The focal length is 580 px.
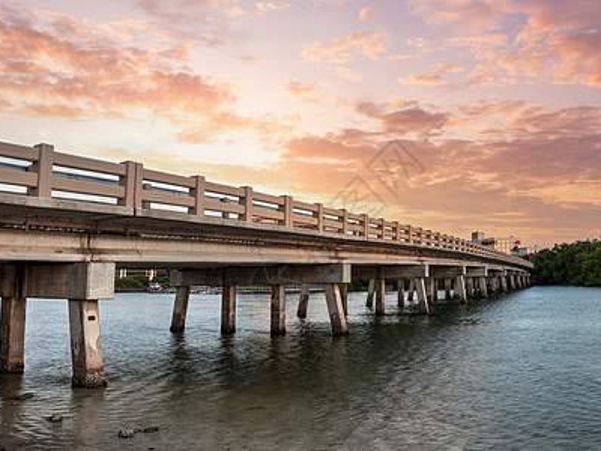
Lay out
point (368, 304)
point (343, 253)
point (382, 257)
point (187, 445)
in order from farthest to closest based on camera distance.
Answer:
point (368, 304)
point (382, 257)
point (343, 253)
point (187, 445)

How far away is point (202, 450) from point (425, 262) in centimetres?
4118

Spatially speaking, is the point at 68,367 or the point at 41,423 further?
the point at 68,367

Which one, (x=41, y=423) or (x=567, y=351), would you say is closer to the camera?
(x=41, y=423)

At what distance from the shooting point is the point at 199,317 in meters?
56.2

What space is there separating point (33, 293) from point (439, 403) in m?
13.1

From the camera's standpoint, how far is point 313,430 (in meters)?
13.1

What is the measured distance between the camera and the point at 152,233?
20.4 m

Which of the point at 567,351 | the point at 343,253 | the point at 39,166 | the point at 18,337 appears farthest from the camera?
the point at 343,253

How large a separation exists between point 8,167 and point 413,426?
11.9 m

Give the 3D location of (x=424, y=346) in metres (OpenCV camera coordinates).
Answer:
(6.32, 6.16, 28.94)

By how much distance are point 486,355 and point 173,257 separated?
571 inches

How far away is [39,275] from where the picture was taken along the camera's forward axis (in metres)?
18.9

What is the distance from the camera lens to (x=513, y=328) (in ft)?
124

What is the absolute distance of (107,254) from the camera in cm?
1848

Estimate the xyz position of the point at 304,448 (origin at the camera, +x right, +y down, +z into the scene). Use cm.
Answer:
(9, 454, 1172)

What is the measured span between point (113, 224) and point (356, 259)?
750 inches

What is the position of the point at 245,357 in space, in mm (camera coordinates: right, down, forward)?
(-2394, 5806, 25635)

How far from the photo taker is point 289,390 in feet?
59.2

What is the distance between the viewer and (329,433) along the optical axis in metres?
12.9

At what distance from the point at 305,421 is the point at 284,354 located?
12559 millimetres

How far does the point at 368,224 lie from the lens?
1368 inches

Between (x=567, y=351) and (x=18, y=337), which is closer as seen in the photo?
(x=18, y=337)
